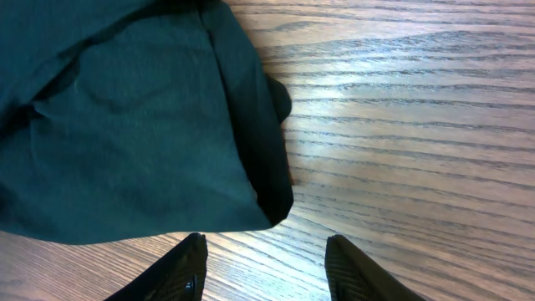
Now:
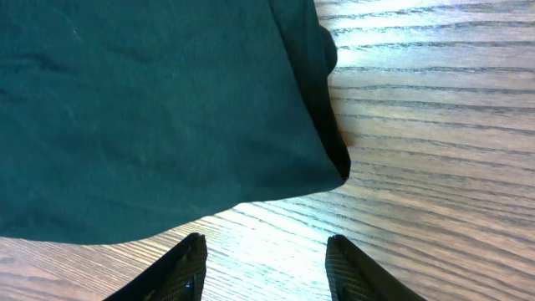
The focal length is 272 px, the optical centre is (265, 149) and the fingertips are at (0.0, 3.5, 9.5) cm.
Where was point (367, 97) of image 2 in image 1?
[373, 145]
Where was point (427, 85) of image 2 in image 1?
[429, 138]
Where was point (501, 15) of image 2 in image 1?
[495, 80]
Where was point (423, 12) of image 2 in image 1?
[425, 74]
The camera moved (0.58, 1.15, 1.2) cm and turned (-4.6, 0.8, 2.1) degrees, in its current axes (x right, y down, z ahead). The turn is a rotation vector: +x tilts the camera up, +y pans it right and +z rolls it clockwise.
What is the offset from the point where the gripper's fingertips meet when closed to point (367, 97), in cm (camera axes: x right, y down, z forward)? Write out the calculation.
Same point in image 1: (373, 145)
Lens distortion: small
Without the rotation = (373, 145) rotated by (4.6, -0.8, -2.1) degrees = (369, 119)
Shift in y = 119 − 97 = 22 px
Pixels from centre = 119 − 149 = -30 px
Depth = (focal length × move down − pixels from centre × move ahead) / shift = (272 × 1.15 − (-30) × 1.2) / 22 = (312.8 − (-36)) / 22 = 348.8 / 22 = 15.9 cm
Right of the camera = (x − centre x) × depth / focal length = (367 − 265) × 15.9 / 272 = 6.0 cm
Down from the camera = (y − centre y) × depth / focal length = (97 − 149) × 15.9 / 272 = -3.0 cm
From the fingertips = (right, down, depth) − fingertips = (6.0, -3.0, 15.9) − (0.0, 3.5, 9.5) = (6.0, -6.5, 6.4) cm
Between the fingers? no
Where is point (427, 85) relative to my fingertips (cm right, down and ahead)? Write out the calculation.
Same point in image 1: (429, 138)
Lens distortion: small
Without the rotation = (429, 138) rotated by (4.6, -0.8, -2.1) degrees = (424, 110)
Shift in y = 110 − 85 = 25 px
Pixels from centre = 110 − 149 = -39 px
Depth = (focal length × move down − pixels from centre × move ahead) / shift = (272 × 1.15 − (-39) × 1.2) / 25 = (312.8 − (-46.8)) / 25 = 359.6 / 25 = 14.4 cm
Right of the camera = (x − centre x) × depth / focal length = (427 − 265) × 14.4 / 272 = 8.6 cm
Down from the camera = (y − centre y) × depth / focal length = (85 − 149) × 14.4 / 272 = -3.4 cm
From the fingertips = (right, down, depth) − fingertips = (8.6, -3.4, 14.4) − (0.0, 3.5, 9.5) = (8.6, -6.9, 4.9) cm
Between the fingers? no
